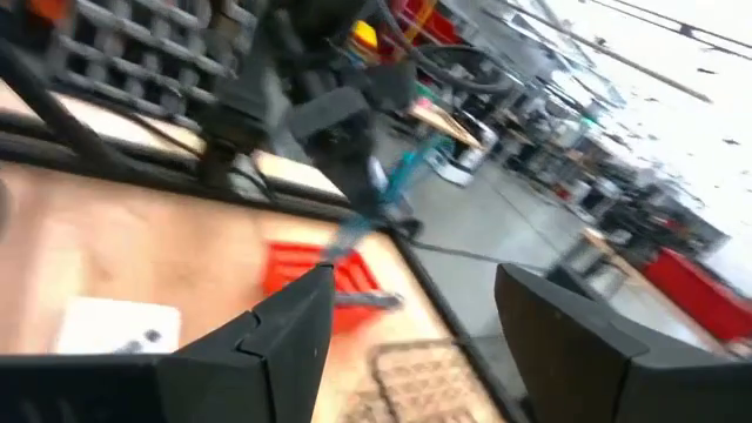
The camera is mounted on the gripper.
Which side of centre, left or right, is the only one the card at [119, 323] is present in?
left
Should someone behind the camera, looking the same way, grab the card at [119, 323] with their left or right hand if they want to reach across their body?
right
